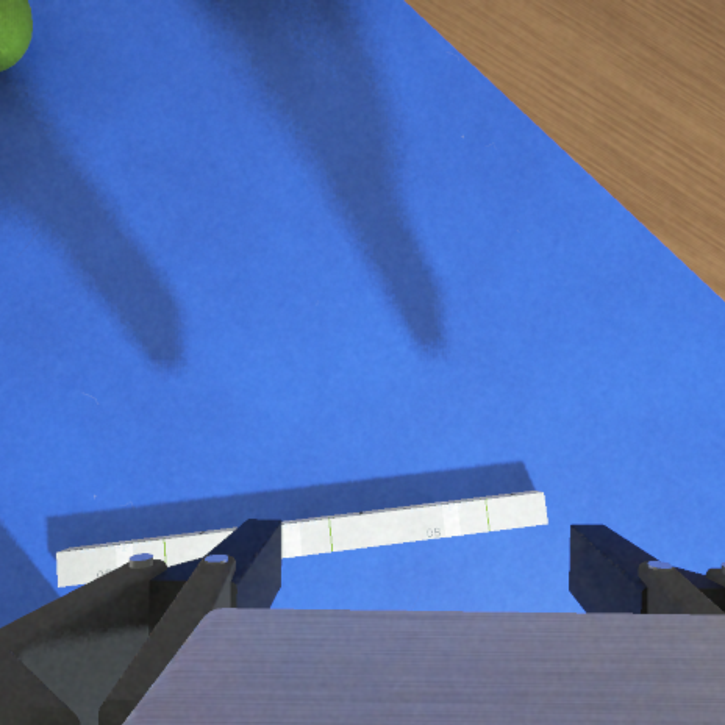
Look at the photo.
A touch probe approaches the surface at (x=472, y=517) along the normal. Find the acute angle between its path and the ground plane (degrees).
90 degrees
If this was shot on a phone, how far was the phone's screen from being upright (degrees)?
82 degrees
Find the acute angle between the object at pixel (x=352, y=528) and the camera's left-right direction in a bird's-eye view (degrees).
6 degrees
